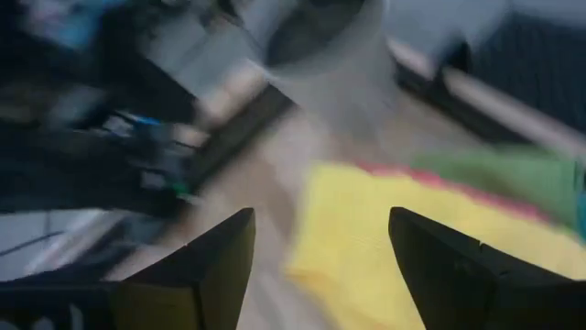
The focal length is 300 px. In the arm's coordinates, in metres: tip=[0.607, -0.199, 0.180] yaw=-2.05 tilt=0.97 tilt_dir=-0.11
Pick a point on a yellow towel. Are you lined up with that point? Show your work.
Yellow towel: at (357, 234)
Spot straight below the gripper: (378, 261)
Error right in the image ~ -0.011 m
Error up in the image ~ 0.018 m
Image right, in the arm's axes = (cos(yaw), sin(yaw)) = (cos(-2.05), sin(-2.05)) = (-0.461, -0.887)
Image up, in the arm's axes = (-sin(yaw), cos(yaw)) = (0.887, -0.461)
Move = error right * image right + error up * image up = -0.011 * (-0.461, -0.887) + 0.018 * (0.887, -0.461) = (0.021, 0.001) m
Goal = tip + move = (0.607, -0.199) + (0.021, 0.001) = (0.628, -0.198) m
Length of the move = sqrt(0.021**2 + 0.001**2) = 0.021 m
Lined up (within 0.02 m)? 0.021 >= 0.02, so no
